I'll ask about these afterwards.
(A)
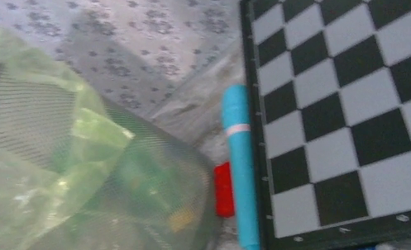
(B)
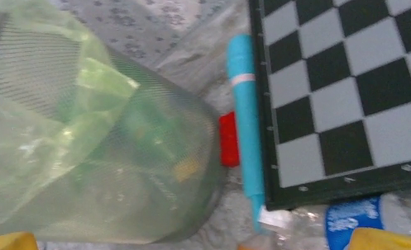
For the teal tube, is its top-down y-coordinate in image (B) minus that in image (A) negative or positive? Negative
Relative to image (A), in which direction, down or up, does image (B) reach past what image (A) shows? Down
